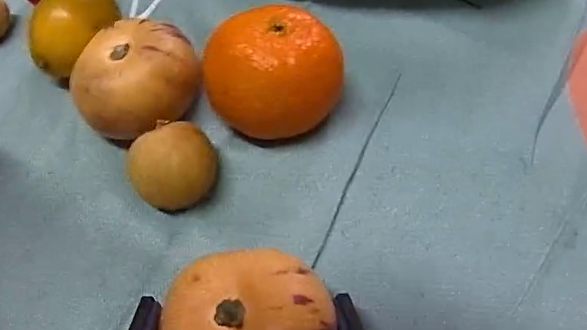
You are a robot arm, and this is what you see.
In the camera view, does sliding the tan fruit seen at x=172, y=159 toward the mandarin seen at x=273, y=64 mean moving it left or right?
right

If this photo were flipped upside down, would the tan fruit seen at x=172, y=159 appear above the mandarin seen at x=273, y=64?
yes

In a mirror-image copy of the picture, is the mandarin seen at x=273, y=64 farther right than the tan fruit seen at x=172, y=159?
no

